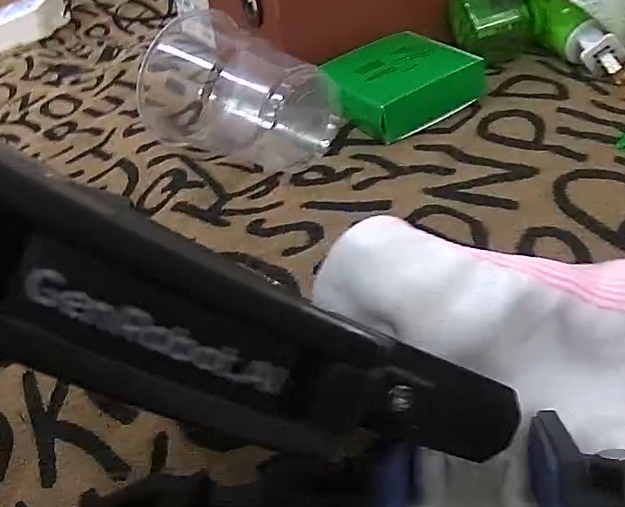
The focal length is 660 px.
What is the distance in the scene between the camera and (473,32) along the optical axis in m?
0.33

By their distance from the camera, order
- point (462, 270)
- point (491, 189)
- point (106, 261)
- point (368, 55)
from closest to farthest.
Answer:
point (106, 261)
point (462, 270)
point (491, 189)
point (368, 55)

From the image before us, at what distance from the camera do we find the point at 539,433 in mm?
118

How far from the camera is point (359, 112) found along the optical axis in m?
0.29

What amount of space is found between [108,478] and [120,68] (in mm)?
324

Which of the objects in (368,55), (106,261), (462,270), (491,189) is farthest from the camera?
(368,55)

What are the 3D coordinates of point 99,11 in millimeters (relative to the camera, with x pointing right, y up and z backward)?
(-213, 226, -589)

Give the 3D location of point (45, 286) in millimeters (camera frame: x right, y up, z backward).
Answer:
(-29, -3, -68)

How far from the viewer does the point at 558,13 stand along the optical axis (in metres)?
0.31

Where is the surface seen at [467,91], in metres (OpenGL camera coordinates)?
(0.071, 0.076, -0.301)

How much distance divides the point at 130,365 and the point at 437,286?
0.07 m

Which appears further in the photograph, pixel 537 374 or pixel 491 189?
pixel 491 189

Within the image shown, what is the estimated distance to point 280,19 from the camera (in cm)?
30.7

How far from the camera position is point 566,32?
312 millimetres

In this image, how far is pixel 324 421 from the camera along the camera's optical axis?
0.09 metres

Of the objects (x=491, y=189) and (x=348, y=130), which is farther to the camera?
(x=348, y=130)

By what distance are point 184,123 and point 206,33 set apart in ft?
0.13

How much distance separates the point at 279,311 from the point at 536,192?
18.8cm

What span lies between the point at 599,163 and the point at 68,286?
0.763 ft

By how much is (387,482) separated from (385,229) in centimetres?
6.0

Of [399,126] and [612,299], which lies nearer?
[612,299]

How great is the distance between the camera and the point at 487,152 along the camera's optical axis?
27.0cm

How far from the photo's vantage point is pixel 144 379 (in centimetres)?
7.4
